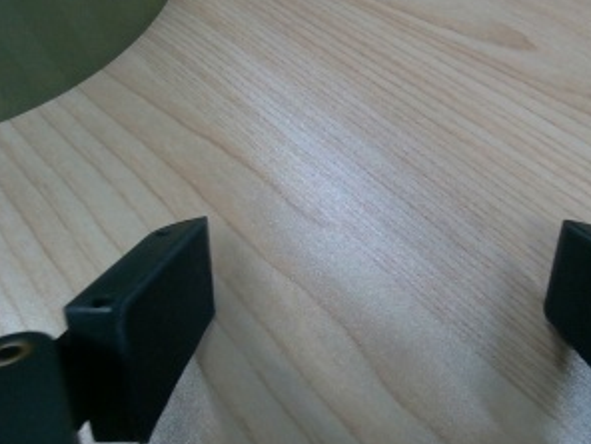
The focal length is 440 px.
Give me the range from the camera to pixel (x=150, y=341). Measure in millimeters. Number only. 68
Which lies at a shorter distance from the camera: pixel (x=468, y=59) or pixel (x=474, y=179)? pixel (x=474, y=179)
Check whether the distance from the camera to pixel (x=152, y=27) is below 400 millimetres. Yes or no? yes
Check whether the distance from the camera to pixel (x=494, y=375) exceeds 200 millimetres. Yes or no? no
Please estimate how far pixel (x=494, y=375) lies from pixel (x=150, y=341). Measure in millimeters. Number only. 71
